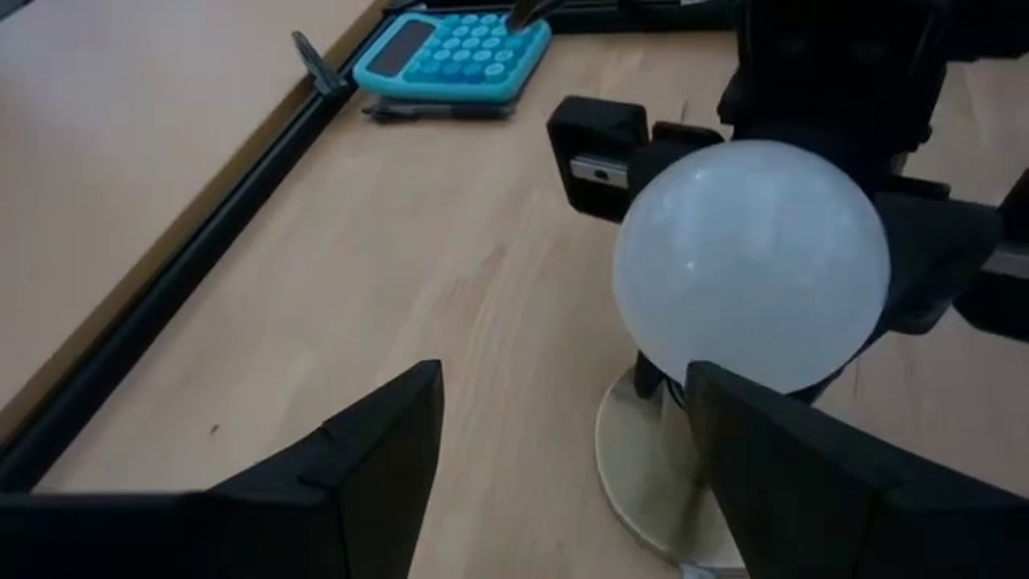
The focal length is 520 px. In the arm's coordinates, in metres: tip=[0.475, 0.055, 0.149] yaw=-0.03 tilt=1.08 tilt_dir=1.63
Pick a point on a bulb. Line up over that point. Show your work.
Bulb: at (751, 251)
Going straight down, the gripper lands at: (602, 573)
Gap right in the picture ≈ 0.045 m
Gap up in the picture ≈ 0.030 m
Picture right, in the arm's axes = (cos(yaw), sin(yaw)) = (cos(-0.03), sin(-0.03)) = (1.000, -0.030)
Picture up, in the arm's axes = (-sin(yaw), cos(yaw)) = (0.030, 1.000)
Move = gap right · picture right + gap up · picture up = 0.045 · (1.000, -0.030) + 0.030 · (0.030, 1.000) = (0.046, 0.029) m
New position = tip + move = (0.475, 0.055) + (0.046, 0.029) = (0.521, 0.084) m
Distance to move = √(0.046² + 0.029²) = 0.054 m
Lined up already (within 0.02 m)? 0.054 ≥ 0.02, so no
